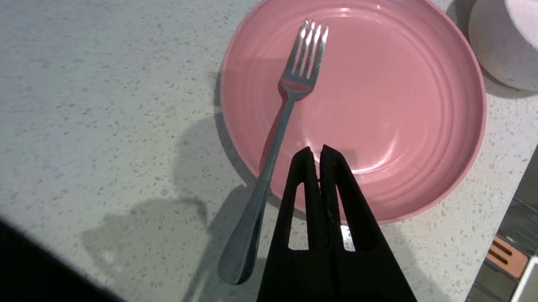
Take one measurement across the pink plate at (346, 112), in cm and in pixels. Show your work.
Physical span ≈ 17.9 cm
Endpoints: (222, 112), (486, 112)
Span in the image = 486 - 222 = 264 px
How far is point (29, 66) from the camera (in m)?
0.216
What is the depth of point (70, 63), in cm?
21.9
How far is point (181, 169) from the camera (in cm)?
21.4
